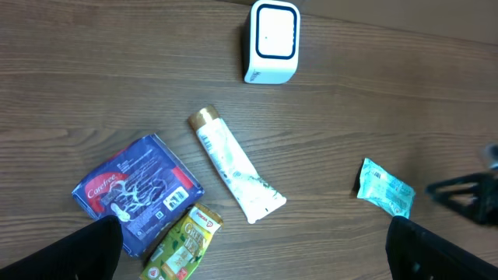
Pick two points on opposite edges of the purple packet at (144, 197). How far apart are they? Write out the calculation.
True span ≈ 12.1 cm
Opposite edges: (108, 159), (169, 223)
Span in pixels = √((169 − 108)² + (223 − 159)²) = 88 px
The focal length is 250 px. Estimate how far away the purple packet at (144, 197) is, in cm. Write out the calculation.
Depth = focal length × true span ÷ span in pixels = 250 × 12.1 ÷ 88 = 34.4 cm
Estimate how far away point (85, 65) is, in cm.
40.2
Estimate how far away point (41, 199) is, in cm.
36.0
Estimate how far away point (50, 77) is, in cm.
38.6
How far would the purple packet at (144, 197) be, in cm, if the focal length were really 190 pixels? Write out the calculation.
Depth = focal length × true span ÷ span in pixels = 190 × 12.1 ÷ 88 = 26.1 cm
